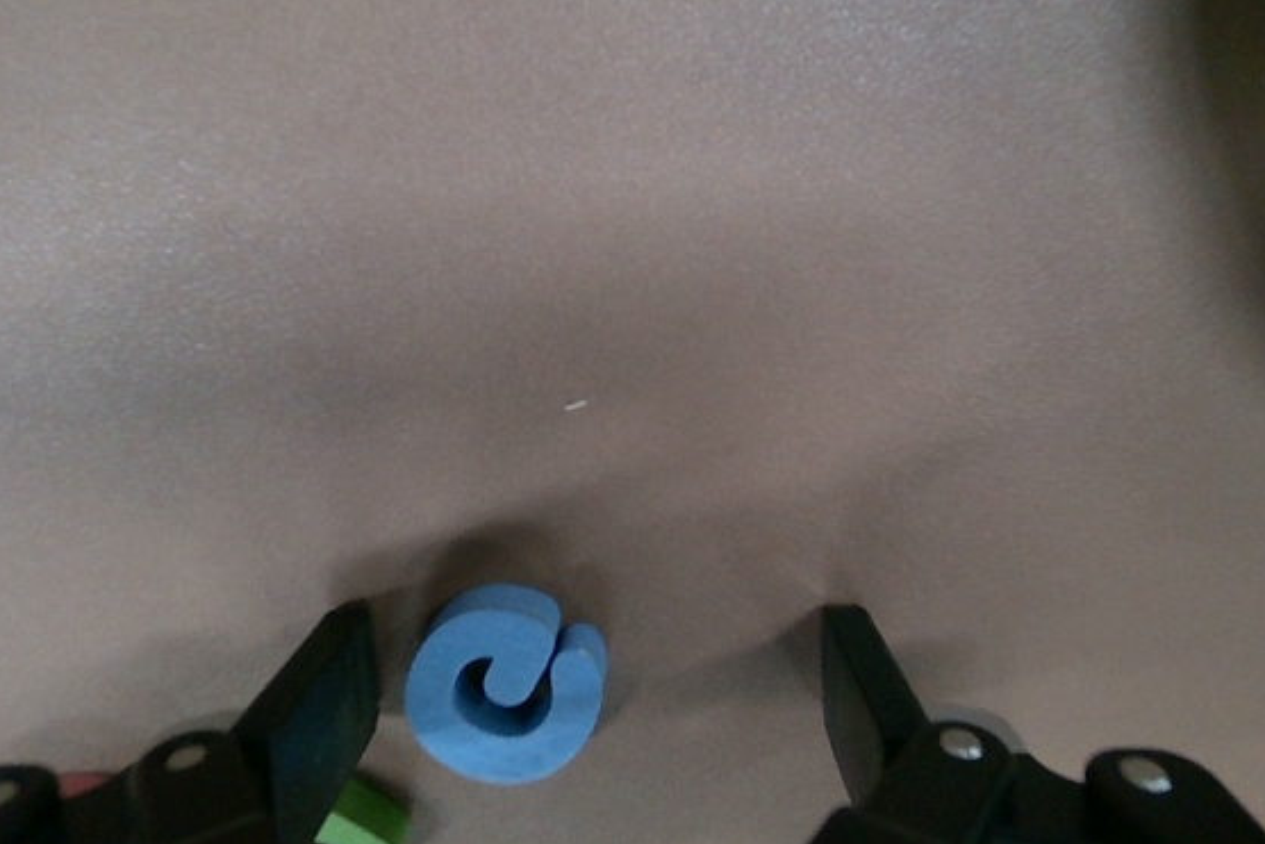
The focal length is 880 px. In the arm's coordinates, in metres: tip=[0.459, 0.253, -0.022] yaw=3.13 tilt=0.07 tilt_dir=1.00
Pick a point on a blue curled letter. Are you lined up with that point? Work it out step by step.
Blue curled letter: pixel (503, 692)
Going straight down, the gripper lands at: (595, 631)
Gap right in the image ≈ -0.013 m
Gap up in the image ≈ 0.003 m
Image right, in the arm's axes = (cos(yaw), sin(yaw)) = (cos(3.13), sin(3.13)) = (-1.000, 0.012)
Image up, in the arm's axes = (-sin(yaw), cos(yaw)) = (-0.012, -1.000)
Move = gap right · image right + gap up · image up = -0.013 · (-1.000, 0.012) + 0.003 · (-0.012, -1.000) = (0.013, -0.003) m
Goal = tip + move = (0.459, 0.253) + (0.013, -0.003) = (0.472, 0.250) m
Length of the move = √(0.013² + (-0.003)²) = 0.013 m
Lined up (within 0.02 m)? 0.013 < 0.02, so yes
